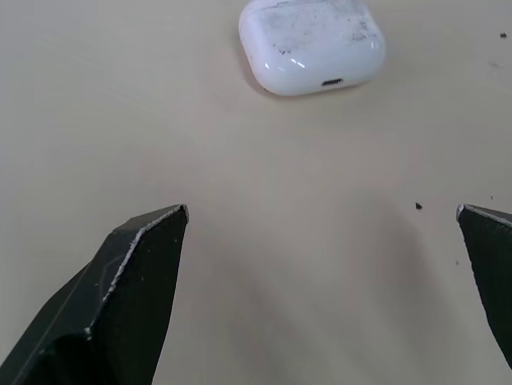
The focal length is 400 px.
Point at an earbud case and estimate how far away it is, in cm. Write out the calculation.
Position in the image: (312, 40)
Edge pixels: (245, 52), (378, 27)
Span in pixels = sqrt((378 - 245)^2 + (52 - 27)^2) = 135 px
True span ≈ 4.9 cm
Depth = focal length * true span / span in pixels = 400 * 4.9 / 135 = 14.5 cm
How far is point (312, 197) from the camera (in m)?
0.13
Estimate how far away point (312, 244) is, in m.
0.12
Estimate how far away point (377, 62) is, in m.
0.14
